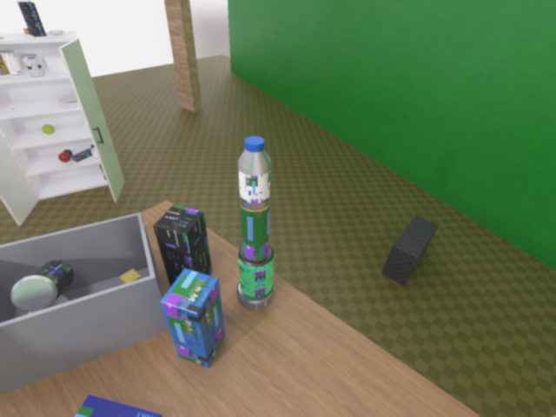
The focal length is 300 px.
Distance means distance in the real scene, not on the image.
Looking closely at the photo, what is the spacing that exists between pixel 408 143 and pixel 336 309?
1570 millimetres

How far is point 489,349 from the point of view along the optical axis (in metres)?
1.368

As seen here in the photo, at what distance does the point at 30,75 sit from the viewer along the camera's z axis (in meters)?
1.725

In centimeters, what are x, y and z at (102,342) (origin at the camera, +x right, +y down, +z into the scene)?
(-32.9, 25.2, 56.0)

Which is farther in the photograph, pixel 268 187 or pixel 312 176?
pixel 312 176

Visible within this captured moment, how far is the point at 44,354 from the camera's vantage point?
51.1 centimetres

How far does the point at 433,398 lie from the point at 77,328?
0.646 m

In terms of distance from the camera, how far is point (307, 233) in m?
1.935

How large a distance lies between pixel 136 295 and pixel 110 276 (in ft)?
0.792

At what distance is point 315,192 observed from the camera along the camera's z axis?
2308 mm

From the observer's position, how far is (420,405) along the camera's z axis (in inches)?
21.16

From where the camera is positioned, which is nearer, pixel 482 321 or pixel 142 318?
pixel 142 318

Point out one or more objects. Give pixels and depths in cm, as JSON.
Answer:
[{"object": "box", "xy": [195, 316], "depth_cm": 46.5}, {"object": "bottle", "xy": [254, 175], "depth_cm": 46.9}, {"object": "can", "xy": [42, 287], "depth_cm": 51.9}]

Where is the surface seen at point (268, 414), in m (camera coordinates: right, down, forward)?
(-0.017, 0.357, 0.515)

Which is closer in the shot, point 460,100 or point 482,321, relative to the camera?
point 482,321

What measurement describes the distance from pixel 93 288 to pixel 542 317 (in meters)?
1.991

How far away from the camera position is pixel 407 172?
249.7 cm

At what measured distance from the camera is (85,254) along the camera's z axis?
65.4 cm
